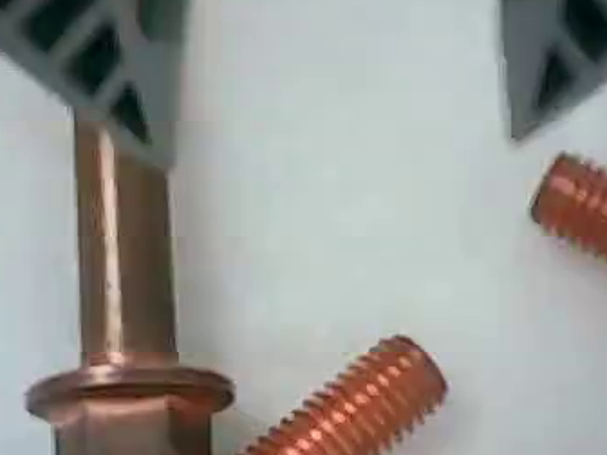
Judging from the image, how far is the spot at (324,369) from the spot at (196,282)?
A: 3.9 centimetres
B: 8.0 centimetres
A
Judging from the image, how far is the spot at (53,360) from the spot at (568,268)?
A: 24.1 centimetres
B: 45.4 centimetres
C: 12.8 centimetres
C
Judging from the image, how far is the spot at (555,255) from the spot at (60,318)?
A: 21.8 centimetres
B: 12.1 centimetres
B
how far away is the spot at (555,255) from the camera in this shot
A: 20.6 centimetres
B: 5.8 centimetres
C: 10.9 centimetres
A
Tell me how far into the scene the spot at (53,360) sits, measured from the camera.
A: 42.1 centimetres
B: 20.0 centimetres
B
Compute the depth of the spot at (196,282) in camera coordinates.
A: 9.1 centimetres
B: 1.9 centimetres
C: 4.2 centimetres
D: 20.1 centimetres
D
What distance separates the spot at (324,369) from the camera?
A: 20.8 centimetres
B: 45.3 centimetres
A
